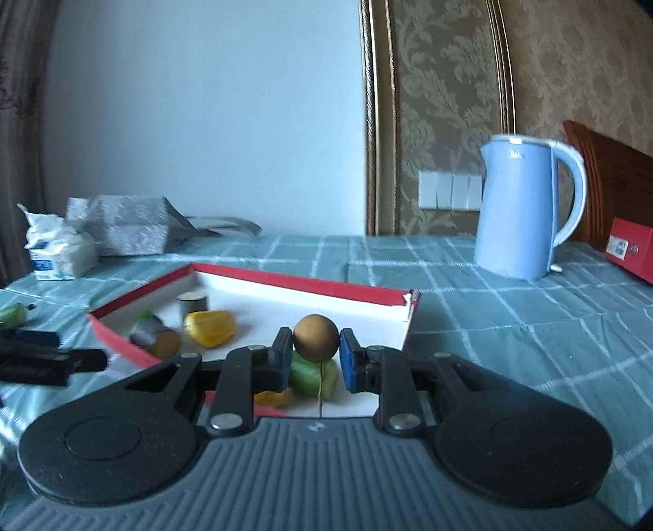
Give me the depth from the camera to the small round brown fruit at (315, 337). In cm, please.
12.5
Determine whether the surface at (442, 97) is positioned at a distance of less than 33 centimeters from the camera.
nope
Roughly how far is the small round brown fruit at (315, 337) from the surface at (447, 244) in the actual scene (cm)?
54.8
